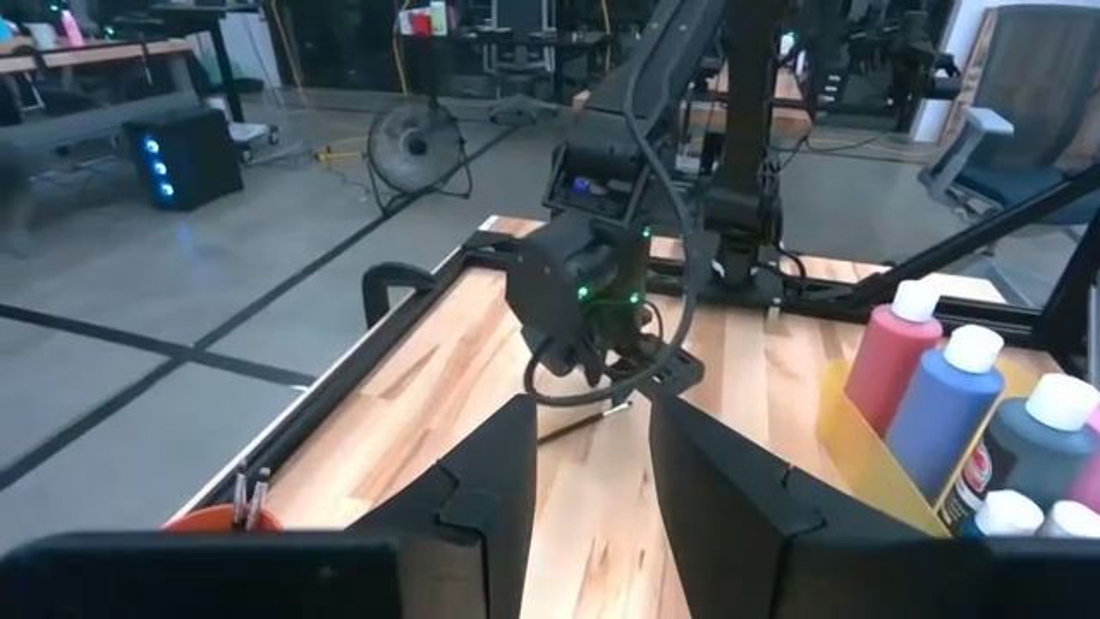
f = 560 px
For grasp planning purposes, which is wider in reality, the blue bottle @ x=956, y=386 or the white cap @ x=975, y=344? blue bottle
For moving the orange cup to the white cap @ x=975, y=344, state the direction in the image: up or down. up
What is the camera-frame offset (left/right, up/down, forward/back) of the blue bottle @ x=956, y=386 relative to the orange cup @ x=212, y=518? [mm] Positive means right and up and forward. 455, 65, 61
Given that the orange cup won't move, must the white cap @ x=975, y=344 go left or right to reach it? left
